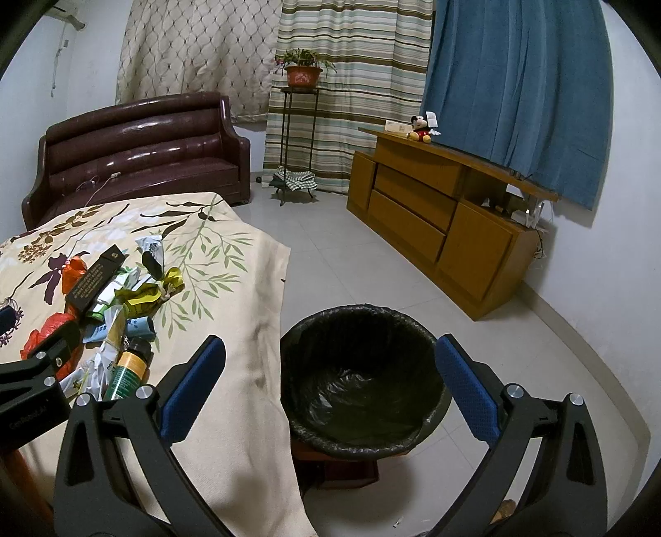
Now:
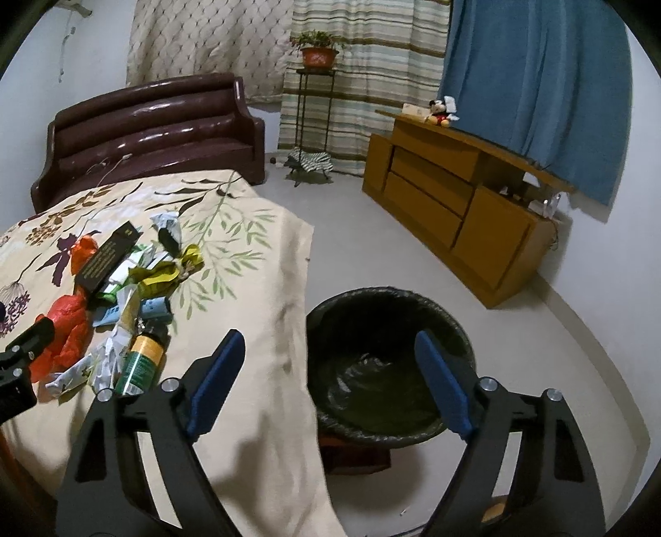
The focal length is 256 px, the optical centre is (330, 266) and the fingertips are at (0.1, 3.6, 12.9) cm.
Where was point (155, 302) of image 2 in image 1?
[139, 321]
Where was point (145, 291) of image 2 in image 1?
[130, 311]
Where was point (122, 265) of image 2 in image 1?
[109, 286]
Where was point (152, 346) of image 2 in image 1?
[136, 361]
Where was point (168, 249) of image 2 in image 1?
[151, 271]
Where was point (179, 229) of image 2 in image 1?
[162, 253]
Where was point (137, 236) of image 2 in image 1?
[123, 259]
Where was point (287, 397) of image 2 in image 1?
[260, 410]
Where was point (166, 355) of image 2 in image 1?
[149, 370]
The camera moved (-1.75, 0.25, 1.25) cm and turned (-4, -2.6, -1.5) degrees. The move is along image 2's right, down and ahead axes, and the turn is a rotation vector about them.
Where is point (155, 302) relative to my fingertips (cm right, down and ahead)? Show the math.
In image 1: (139, 321)
Lens distortion: too large to triangulate
Depth by eye ~ 16.7 cm
Right of the camera ~ -13.9 cm
Down from the camera ~ 2.8 cm
Offset = (right, down, depth) - fingertips = (-13.9, 2.8, 16.7) - (0.1, 3.6, 12.9) = (-14.0, -0.8, 3.8) cm
If I closed now, would that point be between the fingertips? no
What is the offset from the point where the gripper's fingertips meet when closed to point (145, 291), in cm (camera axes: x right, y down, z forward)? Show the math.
In image 1: (130, 311)
Lens distortion: too large to triangulate
Depth by eye ~ 17.3 cm
Right of the camera ~ -15.6 cm
Down from the camera ~ 2.1 cm
Offset = (right, down, depth) - fingertips = (-15.6, 2.1, 17.3) - (0.1, 3.6, 12.9) = (-15.7, -1.5, 4.4) cm
If I closed now, would that point be between the fingertips? no
